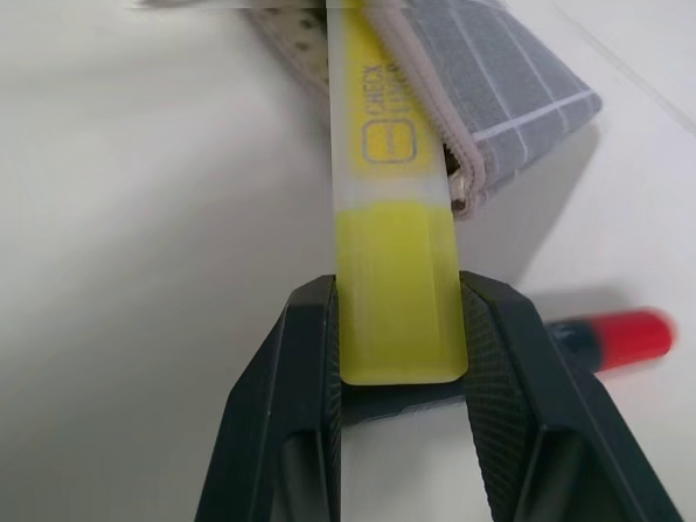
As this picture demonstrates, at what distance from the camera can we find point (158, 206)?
14.0 cm

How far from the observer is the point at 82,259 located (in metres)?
0.127

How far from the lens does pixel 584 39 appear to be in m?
0.256

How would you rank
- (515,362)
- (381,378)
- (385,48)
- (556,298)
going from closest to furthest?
(515,362) → (381,378) → (385,48) → (556,298)

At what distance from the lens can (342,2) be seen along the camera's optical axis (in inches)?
4.59

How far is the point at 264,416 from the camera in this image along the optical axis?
0.200ft

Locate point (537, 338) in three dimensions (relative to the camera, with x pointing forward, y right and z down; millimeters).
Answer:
(68, 28, 11)

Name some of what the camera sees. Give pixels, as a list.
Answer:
- pouch (496, 65)

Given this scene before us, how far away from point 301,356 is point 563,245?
0.136m

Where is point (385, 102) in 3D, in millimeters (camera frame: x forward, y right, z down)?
(107, 9, -37)

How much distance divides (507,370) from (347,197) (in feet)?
0.161

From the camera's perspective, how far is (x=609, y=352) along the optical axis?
14.1 centimetres

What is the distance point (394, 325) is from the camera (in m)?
0.087

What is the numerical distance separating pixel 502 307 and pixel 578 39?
246 mm

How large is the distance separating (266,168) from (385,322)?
3.40 inches

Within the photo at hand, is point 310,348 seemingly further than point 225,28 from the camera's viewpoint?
No

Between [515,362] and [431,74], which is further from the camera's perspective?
[431,74]

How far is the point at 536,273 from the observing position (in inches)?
6.36
